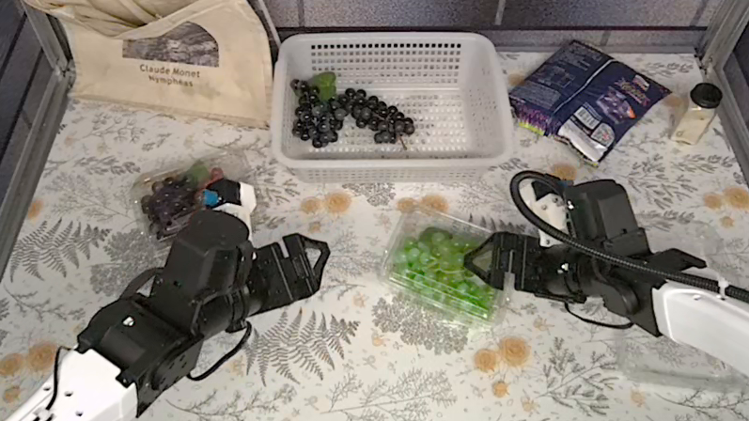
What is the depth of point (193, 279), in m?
0.592
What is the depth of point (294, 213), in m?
1.026
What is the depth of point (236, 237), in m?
0.619
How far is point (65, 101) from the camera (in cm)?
118.5
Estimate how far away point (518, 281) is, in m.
0.787
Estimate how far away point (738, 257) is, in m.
0.981
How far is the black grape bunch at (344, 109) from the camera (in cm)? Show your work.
Physical size ≈ 17.6 cm
Edges: (291, 109), (398, 109)
Size in the image = 398 − 291 = 107 px
Focal length ≈ 680 px
Depth = focal length × physical size ÷ size in the image = 680 × 17.6 ÷ 107 = 111.9 cm
